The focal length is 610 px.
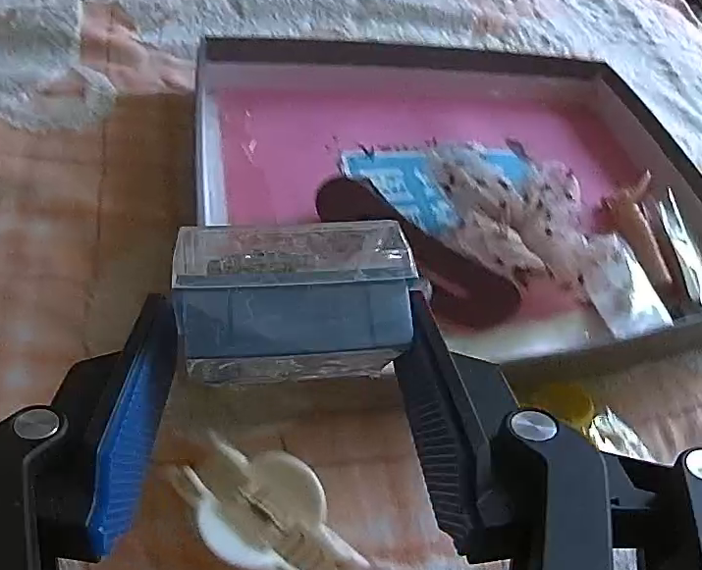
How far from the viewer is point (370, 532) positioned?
21.5 centimetres

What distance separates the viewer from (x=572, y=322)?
0.29 meters

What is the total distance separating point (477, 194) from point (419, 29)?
22.7cm

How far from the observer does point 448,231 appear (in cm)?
26.9

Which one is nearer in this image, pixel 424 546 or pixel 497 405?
pixel 497 405

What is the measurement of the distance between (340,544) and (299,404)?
0.06 metres

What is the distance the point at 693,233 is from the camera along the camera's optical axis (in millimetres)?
336

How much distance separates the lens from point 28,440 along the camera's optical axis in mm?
73

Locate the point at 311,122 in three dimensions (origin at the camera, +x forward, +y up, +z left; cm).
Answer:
(34.9, 9.7, 2.3)

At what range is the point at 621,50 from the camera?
1.724ft

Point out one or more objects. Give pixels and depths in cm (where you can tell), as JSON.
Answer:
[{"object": "tray", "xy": [688, 168], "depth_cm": 34.7}, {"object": "dark oval clip", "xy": [376, 206]}, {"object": "amber-coloured clip", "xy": [635, 221], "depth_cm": 32.5}, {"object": "small clear box", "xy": [295, 300]}]

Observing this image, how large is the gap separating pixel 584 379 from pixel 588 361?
0.89 inches

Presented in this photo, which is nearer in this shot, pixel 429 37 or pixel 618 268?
pixel 618 268

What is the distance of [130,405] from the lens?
86 millimetres

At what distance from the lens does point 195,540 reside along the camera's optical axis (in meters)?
0.20

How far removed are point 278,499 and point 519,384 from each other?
0.12 meters

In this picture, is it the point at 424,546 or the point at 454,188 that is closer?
the point at 424,546

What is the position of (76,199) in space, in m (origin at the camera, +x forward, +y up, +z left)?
(0.273, 0.039, 0.135)
